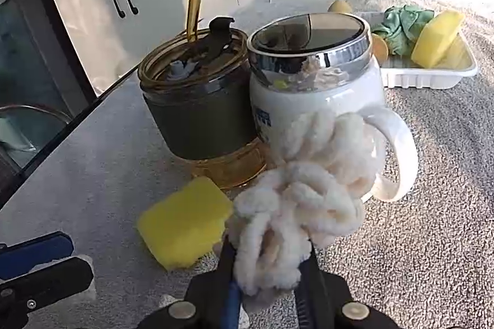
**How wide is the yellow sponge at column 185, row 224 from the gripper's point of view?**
Roughly 6.4 cm.

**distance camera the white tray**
About 31.0 cm.

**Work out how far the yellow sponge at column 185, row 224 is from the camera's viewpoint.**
Its depth is about 22.4 cm.

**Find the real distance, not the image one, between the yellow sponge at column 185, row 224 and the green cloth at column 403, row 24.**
It comes to 32.9 cm.

